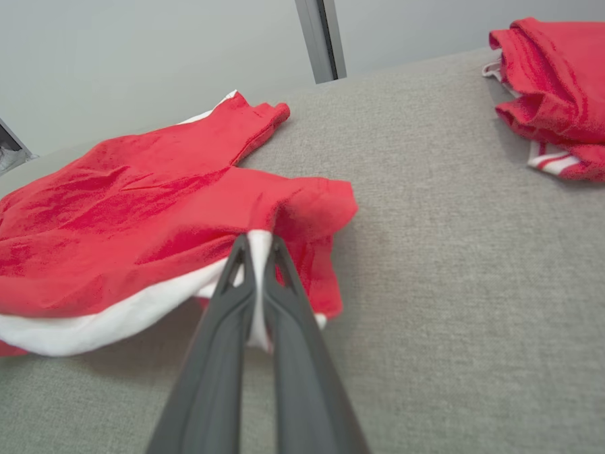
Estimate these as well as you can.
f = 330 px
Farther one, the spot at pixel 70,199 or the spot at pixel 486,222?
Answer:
the spot at pixel 70,199
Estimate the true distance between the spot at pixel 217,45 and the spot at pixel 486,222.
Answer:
roughly 661 millimetres
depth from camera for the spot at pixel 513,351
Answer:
roughly 140 millimetres
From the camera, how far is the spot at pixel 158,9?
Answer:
roughly 624 millimetres
